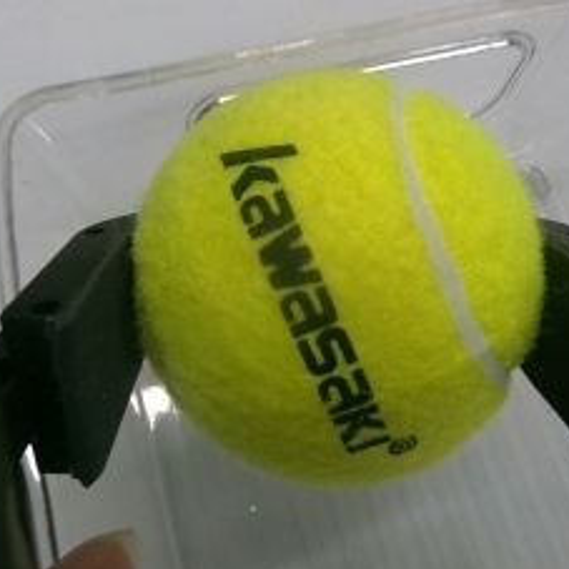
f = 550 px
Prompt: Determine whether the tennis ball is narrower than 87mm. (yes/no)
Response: Yes

